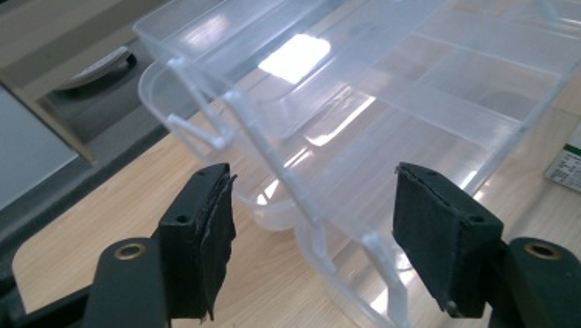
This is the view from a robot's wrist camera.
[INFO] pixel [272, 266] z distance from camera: 31 cm
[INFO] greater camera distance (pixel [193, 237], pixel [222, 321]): pixel [222, 321]
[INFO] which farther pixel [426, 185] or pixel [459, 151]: pixel [459, 151]
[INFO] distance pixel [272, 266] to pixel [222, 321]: 6 cm
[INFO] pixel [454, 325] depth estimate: 25 cm
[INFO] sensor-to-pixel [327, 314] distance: 28 cm
